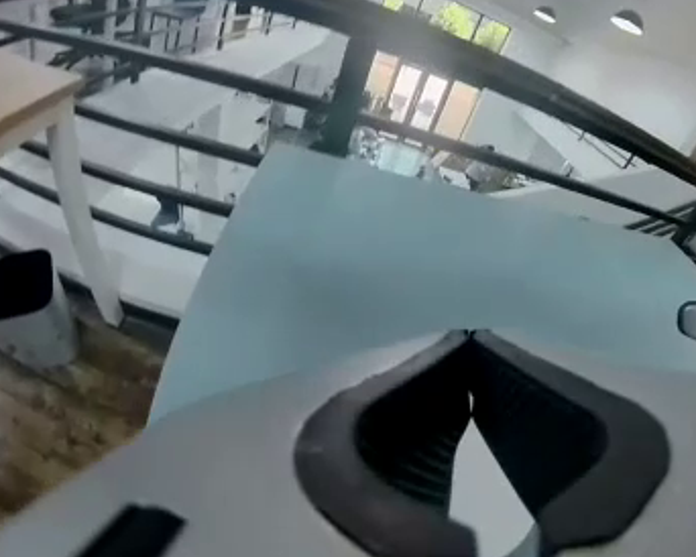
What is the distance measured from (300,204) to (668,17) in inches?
262.52

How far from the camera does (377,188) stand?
0.496 m

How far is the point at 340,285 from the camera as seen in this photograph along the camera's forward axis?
13.99 inches

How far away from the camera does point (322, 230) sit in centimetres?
40.5

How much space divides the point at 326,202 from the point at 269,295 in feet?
0.571

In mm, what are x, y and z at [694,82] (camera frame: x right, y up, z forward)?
(4973, 2621, 1933)

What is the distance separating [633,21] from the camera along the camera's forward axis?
1.858 metres

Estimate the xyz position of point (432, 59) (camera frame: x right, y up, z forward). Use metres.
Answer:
(0.143, 0.432, 0.496)

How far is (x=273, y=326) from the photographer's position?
0.310 metres

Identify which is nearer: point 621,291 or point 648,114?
point 621,291

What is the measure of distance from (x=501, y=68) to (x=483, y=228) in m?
0.358

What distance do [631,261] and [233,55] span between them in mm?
3802

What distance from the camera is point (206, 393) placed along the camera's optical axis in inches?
10.23

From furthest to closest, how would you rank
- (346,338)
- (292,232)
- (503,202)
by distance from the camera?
1. (503,202)
2. (292,232)
3. (346,338)

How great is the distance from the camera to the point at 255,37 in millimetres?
3323

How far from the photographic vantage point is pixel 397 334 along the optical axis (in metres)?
0.327

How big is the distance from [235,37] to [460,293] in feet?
13.608

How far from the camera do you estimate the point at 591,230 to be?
571mm

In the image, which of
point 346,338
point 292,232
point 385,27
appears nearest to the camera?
point 346,338

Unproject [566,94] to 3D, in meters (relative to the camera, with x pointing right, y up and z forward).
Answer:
(0.479, 0.405, 0.486)

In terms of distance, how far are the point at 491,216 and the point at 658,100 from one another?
5.651 metres

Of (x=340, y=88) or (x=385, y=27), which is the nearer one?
(x=385, y=27)
